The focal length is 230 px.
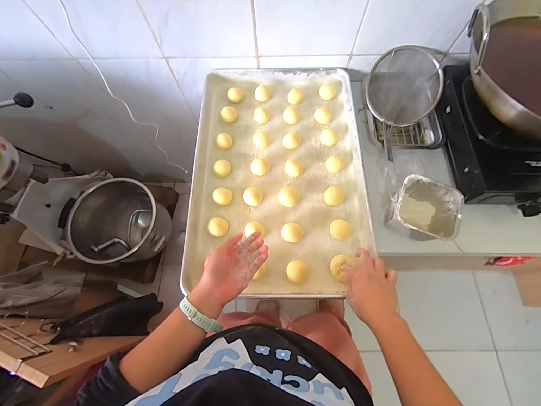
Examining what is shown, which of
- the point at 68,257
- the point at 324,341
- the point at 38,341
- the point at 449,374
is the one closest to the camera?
the point at 324,341

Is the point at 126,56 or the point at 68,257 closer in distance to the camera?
the point at 126,56

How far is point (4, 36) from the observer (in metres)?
0.589

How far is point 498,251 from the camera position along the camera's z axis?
0.594 m

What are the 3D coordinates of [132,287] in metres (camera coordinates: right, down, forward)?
(-0.659, 0.400, 1.104)

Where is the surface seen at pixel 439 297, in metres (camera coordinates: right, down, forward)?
(0.863, 0.484, 1.186)

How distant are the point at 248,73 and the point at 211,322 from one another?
626 mm

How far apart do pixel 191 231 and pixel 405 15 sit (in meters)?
0.683

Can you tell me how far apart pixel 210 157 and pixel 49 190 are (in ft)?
2.446

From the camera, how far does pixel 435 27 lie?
54.6cm

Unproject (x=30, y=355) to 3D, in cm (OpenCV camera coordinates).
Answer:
(-47.4, 29.9, 45.6)

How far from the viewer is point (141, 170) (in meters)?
1.224

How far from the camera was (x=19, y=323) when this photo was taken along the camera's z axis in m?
0.524

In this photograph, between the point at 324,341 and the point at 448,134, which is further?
the point at 448,134

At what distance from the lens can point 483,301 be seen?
1.110 meters

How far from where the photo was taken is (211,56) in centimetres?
62.4

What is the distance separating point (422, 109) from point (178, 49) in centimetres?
66.6

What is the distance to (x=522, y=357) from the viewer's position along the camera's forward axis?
1.058 meters

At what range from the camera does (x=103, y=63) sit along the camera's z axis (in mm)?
615

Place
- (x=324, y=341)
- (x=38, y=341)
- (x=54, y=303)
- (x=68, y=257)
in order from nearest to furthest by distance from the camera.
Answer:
(x=324, y=341) → (x=38, y=341) → (x=54, y=303) → (x=68, y=257)

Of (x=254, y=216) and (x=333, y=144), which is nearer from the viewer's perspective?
(x=254, y=216)

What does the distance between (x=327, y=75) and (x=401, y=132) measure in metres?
0.262

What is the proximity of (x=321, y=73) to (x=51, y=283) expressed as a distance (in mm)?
972
